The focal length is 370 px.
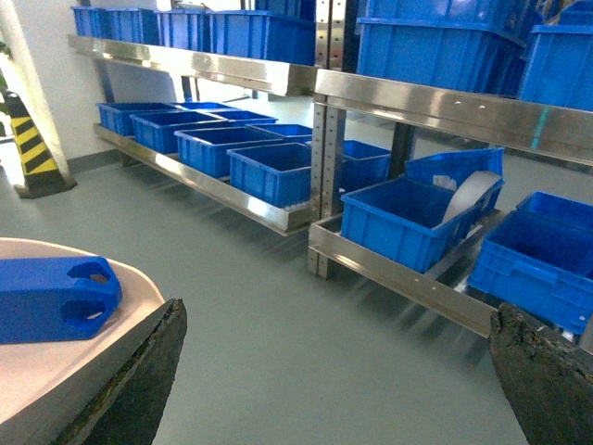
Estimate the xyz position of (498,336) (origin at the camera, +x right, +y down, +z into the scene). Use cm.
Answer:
(5.1, 2.8, 9.6)

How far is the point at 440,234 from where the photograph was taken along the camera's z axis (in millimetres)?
1149

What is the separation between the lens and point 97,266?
0.277 m

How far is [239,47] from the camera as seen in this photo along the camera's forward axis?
4.564 feet

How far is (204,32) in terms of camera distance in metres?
1.544

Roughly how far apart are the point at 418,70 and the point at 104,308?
95.5cm

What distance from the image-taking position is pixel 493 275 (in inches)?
43.01

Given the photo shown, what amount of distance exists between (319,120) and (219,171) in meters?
0.671

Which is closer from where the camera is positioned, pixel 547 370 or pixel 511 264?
pixel 547 370

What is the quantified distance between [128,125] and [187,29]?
1.058 metres

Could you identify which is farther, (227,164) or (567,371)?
(227,164)

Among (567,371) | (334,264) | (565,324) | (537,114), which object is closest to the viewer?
(567,371)

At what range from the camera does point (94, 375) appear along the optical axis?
69 millimetres

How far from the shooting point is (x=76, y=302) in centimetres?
26.1

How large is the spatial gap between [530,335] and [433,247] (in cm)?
115.9

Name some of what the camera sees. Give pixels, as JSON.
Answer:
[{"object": "grey floor", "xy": [279, 307]}]

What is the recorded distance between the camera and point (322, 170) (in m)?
1.478

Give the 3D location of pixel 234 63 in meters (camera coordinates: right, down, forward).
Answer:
(-0.232, -0.566, 1.246)
